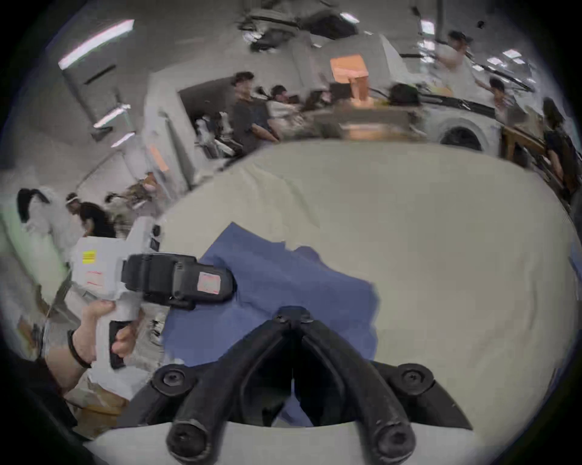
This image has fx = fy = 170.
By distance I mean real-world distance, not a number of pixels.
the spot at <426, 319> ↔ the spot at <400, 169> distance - 531 mm
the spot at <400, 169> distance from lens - 513 mm
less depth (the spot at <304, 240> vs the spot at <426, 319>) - The spot at <426, 319>
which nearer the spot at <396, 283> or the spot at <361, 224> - The spot at <396, 283>
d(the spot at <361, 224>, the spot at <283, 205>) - 243 mm
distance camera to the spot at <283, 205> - 506 mm
